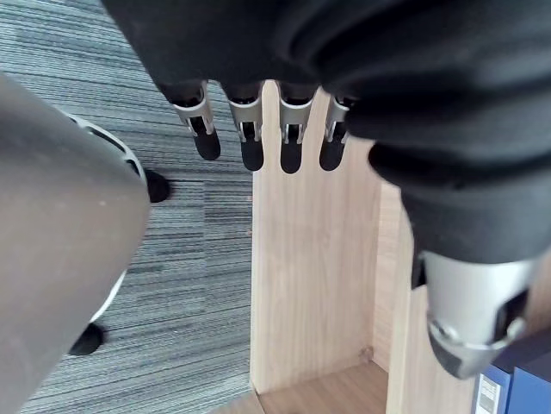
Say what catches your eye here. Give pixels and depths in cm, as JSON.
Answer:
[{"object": "cabinet panel", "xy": [309, 258], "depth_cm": 64.7}]

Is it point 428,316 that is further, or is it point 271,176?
point 271,176

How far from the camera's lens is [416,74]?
0.130 feet

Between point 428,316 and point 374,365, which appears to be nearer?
point 428,316

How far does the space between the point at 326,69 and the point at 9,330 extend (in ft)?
0.505

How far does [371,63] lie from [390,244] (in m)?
0.712

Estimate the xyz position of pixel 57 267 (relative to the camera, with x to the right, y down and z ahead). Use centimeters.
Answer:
(-10.7, 2.5, 12.3)

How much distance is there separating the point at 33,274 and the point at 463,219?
15.5cm

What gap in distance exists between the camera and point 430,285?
6.1cm

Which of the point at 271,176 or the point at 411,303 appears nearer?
the point at 411,303

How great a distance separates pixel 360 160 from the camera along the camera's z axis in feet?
2.223

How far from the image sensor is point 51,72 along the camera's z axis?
47.0 cm

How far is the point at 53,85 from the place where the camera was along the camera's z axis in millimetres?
474

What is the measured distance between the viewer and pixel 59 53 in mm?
473

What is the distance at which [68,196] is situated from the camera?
4.92 inches

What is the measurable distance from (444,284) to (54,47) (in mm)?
690

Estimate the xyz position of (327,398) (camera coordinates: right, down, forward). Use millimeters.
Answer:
(103, 432, 613)

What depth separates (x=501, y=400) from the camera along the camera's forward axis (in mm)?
284
